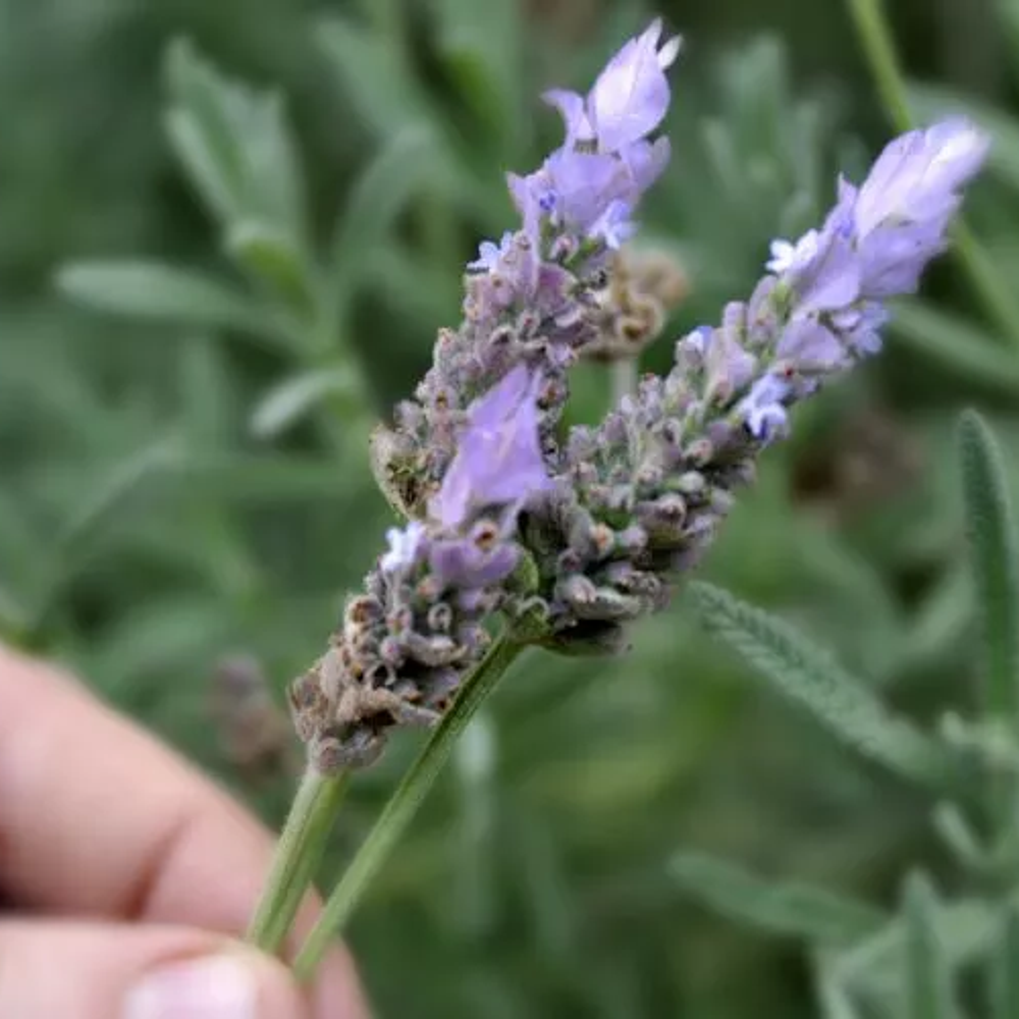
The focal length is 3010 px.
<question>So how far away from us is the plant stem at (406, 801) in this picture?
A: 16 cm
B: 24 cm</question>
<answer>B</answer>
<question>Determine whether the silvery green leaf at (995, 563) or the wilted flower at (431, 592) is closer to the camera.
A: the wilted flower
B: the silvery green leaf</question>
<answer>A</answer>
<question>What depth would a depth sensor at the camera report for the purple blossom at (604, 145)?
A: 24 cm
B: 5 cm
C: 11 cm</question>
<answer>A</answer>
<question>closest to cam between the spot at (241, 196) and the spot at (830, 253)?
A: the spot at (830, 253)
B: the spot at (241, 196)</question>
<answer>A</answer>
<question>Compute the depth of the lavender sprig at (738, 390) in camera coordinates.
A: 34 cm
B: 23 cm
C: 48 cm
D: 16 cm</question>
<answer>B</answer>
